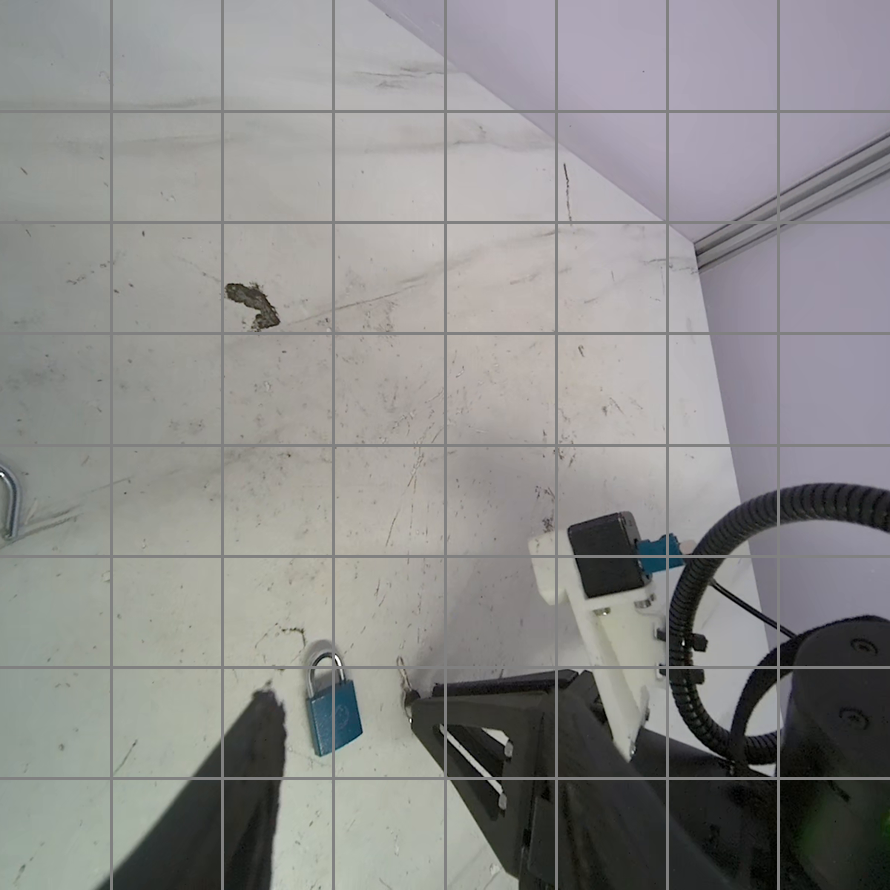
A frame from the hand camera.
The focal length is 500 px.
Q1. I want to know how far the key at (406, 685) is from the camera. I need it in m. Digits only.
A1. 0.280

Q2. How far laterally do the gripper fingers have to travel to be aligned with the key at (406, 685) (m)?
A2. left by 0.007

